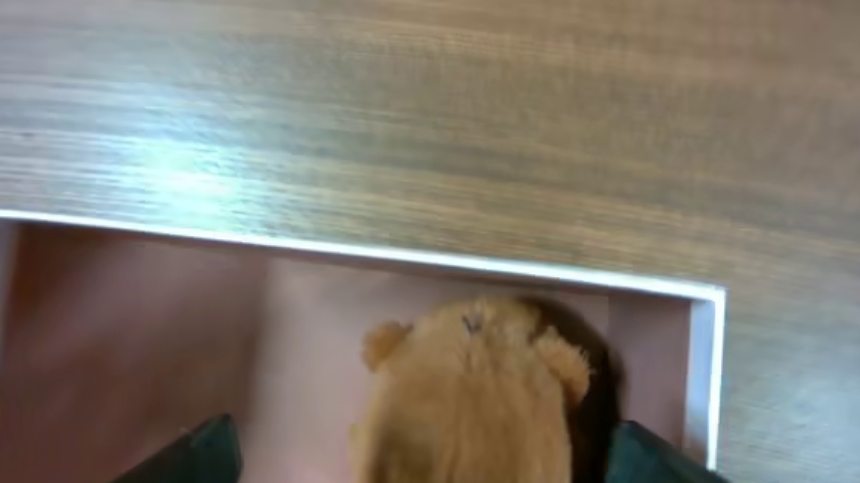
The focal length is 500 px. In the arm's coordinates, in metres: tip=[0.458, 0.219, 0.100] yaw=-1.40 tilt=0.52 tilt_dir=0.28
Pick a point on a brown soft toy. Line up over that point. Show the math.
Brown soft toy: pixel (484, 378)
Going straight down, the gripper lands at: (441, 401)
Gap right in the picture ≈ 0.011 m
Gap up in the picture ≈ 0.005 m
Picture right, in the arm's axes = (cos(yaw), sin(yaw)) = (cos(-1.40), sin(-1.40)) = (0.170, -0.985)
Picture up, in the arm's axes = (-sin(yaw), cos(yaw)) = (0.985, 0.170)
Move = gap right × picture right + gap up × picture up = 0.011 × (0.170, -0.985) + 0.005 × (0.985, 0.170) = (0.007, -0.010) m
Goal = tip + move = (0.458, 0.219) + (0.007, -0.010) = (0.465, 0.209) m
Length of the move = √(0.007² + (-0.010)²) = 0.012 m
Lined up before moving (within 0.02 m)? 0.012 < 0.02, so yes
